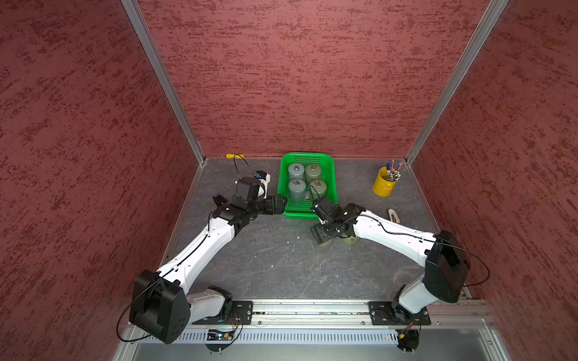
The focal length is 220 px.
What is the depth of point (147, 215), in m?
0.827
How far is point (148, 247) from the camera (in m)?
0.833
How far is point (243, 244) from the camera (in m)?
0.914
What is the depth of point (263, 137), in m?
1.162
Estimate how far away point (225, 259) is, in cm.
87.4
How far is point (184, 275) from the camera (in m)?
0.427
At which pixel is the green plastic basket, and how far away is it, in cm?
(326, 161), 111.1 cm
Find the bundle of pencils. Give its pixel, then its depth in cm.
(393, 175), 94.1 cm
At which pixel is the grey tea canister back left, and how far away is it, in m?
(296, 170), 1.059 m
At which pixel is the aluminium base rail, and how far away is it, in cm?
(329, 322), 74.4 cm
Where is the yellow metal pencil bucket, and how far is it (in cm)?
(382, 186), 101.8 cm
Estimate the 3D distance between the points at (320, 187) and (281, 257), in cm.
34.6
